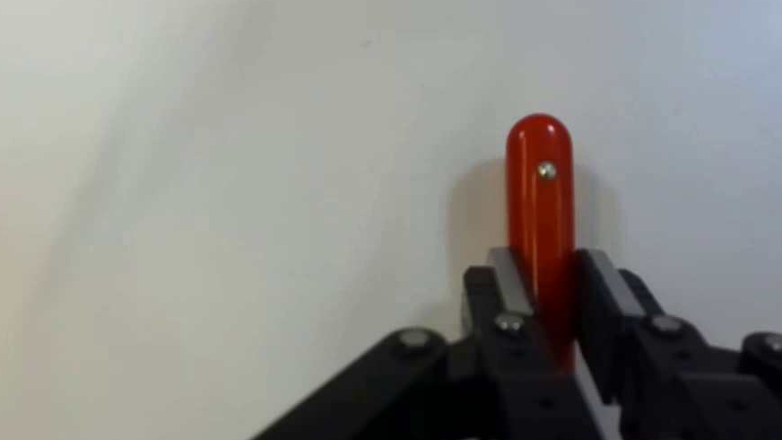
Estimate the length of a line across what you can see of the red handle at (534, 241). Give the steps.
Physical span ≈ 1.6 cm
Opposite edges: (509, 242), (574, 240)
Apparent span = √((574 - 509)² + (242 - 240)²) = 65 px
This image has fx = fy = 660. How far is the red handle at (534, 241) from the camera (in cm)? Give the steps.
Depth = focal length · physical span / apparent span = 660 · 1.6 / 65 = 16.2 cm
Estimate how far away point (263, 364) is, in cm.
17.8
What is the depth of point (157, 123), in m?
0.192
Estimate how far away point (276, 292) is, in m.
0.182
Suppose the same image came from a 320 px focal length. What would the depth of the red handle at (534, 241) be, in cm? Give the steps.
Depth = focal length · physical span / apparent span = 320 · 1.6 / 65 = 7.9 cm
